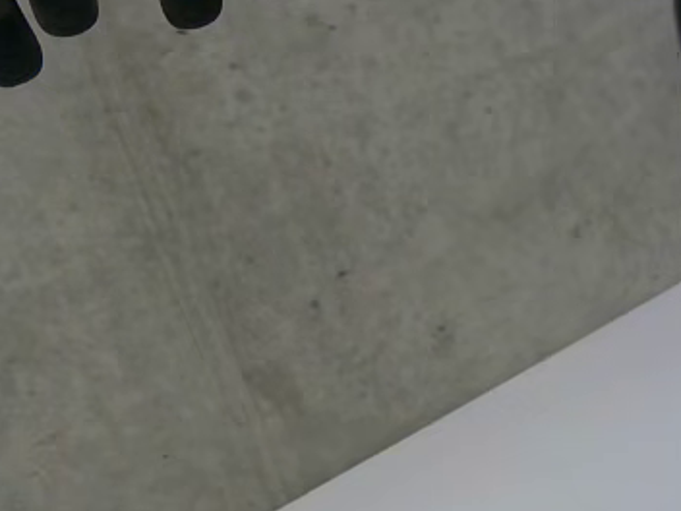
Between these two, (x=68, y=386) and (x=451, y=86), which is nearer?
(x=68, y=386)

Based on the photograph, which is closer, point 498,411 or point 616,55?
point 498,411

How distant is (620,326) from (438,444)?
0.266 m

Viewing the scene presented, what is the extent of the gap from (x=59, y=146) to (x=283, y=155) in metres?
0.198

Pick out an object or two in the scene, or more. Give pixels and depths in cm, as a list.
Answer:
- grey wall [76, 349]: 61.0 cm

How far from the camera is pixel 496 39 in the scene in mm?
813

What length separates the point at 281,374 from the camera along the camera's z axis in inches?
26.77

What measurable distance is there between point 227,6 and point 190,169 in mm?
158

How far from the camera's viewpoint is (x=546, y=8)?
84.5 centimetres

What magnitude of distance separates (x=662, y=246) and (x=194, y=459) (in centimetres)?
57.7

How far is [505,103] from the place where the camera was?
31.89 inches

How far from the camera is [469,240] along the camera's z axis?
2.543 feet

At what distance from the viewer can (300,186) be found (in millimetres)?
707

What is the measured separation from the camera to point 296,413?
0.682 metres

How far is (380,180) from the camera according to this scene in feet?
2.430

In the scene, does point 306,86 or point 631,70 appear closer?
point 306,86

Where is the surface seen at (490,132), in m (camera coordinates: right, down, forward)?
(0.155, -0.127, 0.798)

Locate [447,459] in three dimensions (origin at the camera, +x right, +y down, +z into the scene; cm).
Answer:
(8.9, 16.9, 62.8)
